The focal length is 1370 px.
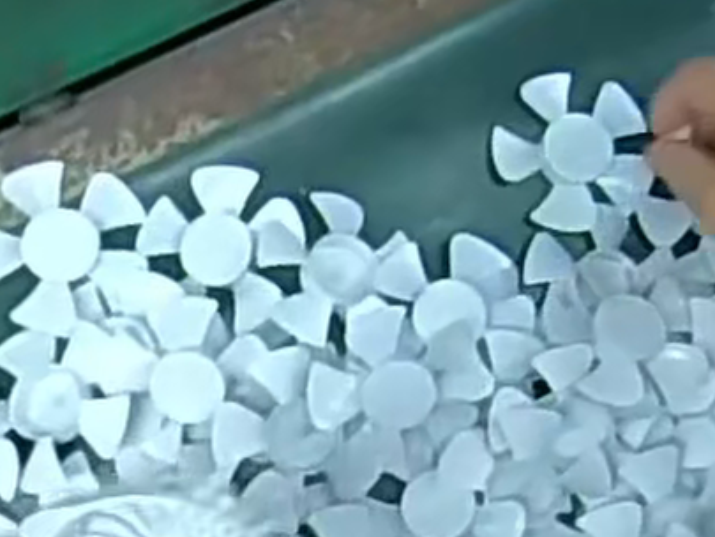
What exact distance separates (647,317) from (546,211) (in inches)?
2.66

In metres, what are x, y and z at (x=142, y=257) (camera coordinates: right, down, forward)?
(-0.096, -0.005, 0.628)

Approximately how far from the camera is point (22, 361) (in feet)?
2.04

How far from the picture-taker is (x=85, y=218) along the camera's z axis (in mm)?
630

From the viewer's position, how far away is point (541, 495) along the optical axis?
0.59m

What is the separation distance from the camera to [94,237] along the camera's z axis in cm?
62.9

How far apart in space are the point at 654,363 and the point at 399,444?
117 mm

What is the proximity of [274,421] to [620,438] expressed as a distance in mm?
152

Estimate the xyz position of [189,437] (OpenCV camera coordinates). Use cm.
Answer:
(-7.3, 7.4, 61.0)

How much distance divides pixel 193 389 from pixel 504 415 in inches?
5.28

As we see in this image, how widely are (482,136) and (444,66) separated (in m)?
0.04

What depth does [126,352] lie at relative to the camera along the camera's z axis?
0.61 meters

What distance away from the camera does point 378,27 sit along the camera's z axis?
64.0cm

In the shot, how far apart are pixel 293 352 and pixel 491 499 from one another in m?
0.11

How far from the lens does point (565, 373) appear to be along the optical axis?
59.0 cm

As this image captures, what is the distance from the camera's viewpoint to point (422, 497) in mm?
601

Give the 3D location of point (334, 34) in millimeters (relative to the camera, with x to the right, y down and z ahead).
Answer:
(-10, -108, 641)

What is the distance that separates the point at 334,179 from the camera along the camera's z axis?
627mm
